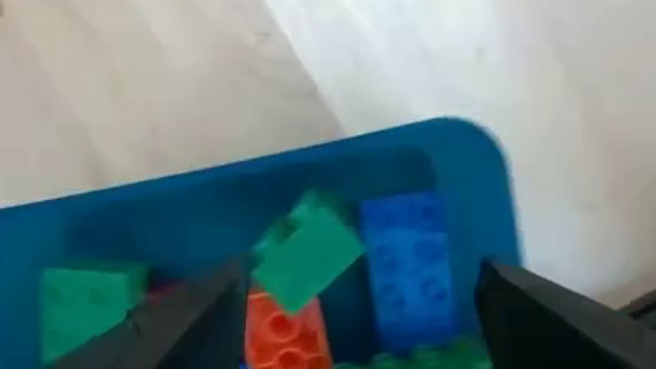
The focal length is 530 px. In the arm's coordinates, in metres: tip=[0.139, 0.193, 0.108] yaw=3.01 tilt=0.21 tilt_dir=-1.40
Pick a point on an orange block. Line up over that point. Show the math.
Orange block: pixel (287, 342)
Going straight down, the gripper lands at: (361, 184)
Offset right in the picture ≈ -0.028 m
Offset up in the picture ≈ -0.059 m
Picture right, in the arm's axes = (cos(yaw), sin(yaw)) = (cos(3.01), sin(3.01)) = (-0.991, 0.131)
Picture up, in the arm's axes = (-sin(yaw), cos(yaw)) = (-0.131, -0.991)
Move = offset right × picture right + offset up × picture up = -0.028 × (-0.991, 0.131) + (-0.059) × (-0.131, -0.991) = (0.035, 0.055) m
Target = tip + move = (0.139, 0.193) + (0.035, 0.055) = (0.174, 0.248) m
Length of the move = √(0.035² + 0.055²) = 0.065 m
Lined up already (within 0.02 m)? 0.065 ≥ 0.02, so no
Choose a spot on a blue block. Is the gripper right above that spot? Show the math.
Blue block: pixel (402, 220)
Going straight down, the gripper lands at: (361, 184)
Offset right in the picture ≈ 0.017 m
Offset up in the picture ≈ -0.011 m
Picture right, in the arm's axes = (cos(yaw), sin(yaw)) = (cos(3.01), sin(3.01)) = (-0.991, 0.131)
Picture up, in the arm's axes = (-sin(yaw), cos(yaw)) = (-0.131, -0.991)
Move = offset right × picture right + offset up × picture up = 0.017 × (-0.991, 0.131) + (-0.011) × (-0.131, -0.991) = (-0.015, 0.013) m
Target = tip + move = (0.139, 0.193) + (-0.015, 0.013) = (0.124, 0.206) m
Length of the move = √((-0.015)² + 0.013²) = 0.01985 m
Lined up (within 0.02 m)? 0.01985 < 0.02, so yes
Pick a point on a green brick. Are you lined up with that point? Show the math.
Green brick: pixel (91, 293)
Going straight down, the gripper lands at: (361, 184)
Offset right in the picture ≈ -0.098 m
Offset up in the picture ≈ -0.036 m
Picture right, in the arm's axes = (cos(yaw), sin(yaw)) = (cos(3.01), sin(3.01)) = (-0.991, 0.131)
Picture up, in the arm's axes = (-sin(yaw), cos(yaw)) = (-0.131, -0.991)
Move = offset right × picture right + offset up × picture up = -0.098 × (-0.991, 0.131) + (-0.036) × (-0.131, -0.991) = (0.102, 0.023) m
Target = tip + move = (0.139, 0.193) + (0.102, 0.023) = (0.241, 0.216) m
Length of the move = √(0.102² + 0.023²) = 0.105 m
Lined up (within 0.02 m)? 0.105 ≥ 0.02, so no
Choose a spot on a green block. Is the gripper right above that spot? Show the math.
Green block: pixel (308, 247)
Going straight down, the gripper lands at: (361, 184)
Offset right in the picture ≈ -0.017 m
Offset up in the picture ≈ -0.010 m
Picture right, in the arm's axes = (cos(yaw), sin(yaw)) = (cos(3.01), sin(3.01)) = (-0.991, 0.131)
Picture up, in the arm's axes = (-sin(yaw), cos(yaw)) = (-0.131, -0.991)
Move = offset right × picture right + offset up × picture up = -0.017 × (-0.991, 0.131) + (-0.010) × (-0.131, -0.991) = (0.018, 0.008) m
Target = tip + move = (0.139, 0.193) + (0.018, 0.008) = (0.157, 0.201) m
Length of the move = √(0.018² + 0.008²) = 0.01970 m
Lined up (within 0.02 m)? 0.01970 < 0.02, so yes
